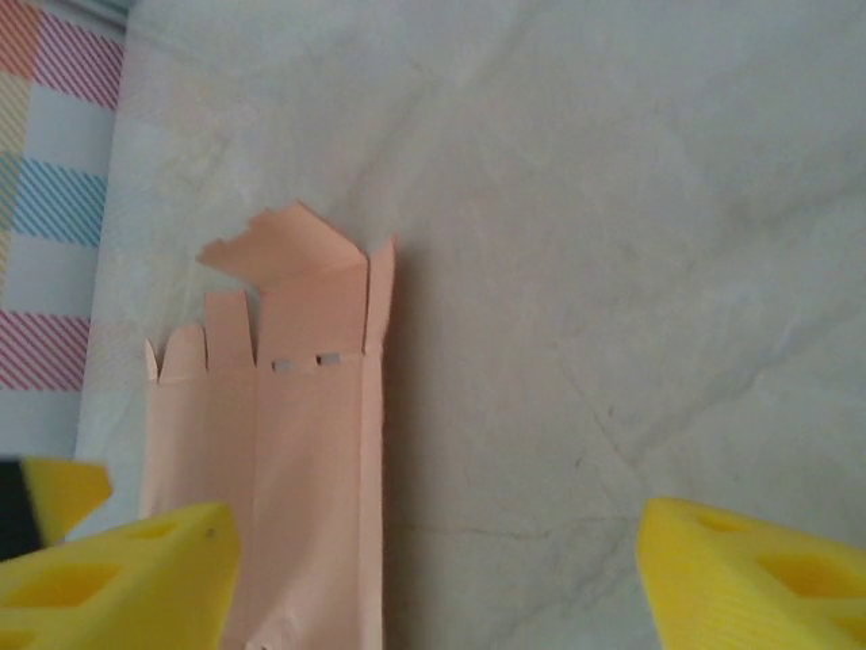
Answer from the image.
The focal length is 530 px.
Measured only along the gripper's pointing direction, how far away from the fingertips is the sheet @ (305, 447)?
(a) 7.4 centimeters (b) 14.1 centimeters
b
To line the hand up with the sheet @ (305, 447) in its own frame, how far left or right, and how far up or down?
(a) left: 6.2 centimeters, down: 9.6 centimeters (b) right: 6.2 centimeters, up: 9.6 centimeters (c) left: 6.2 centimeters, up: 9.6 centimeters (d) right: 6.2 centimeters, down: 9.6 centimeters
a
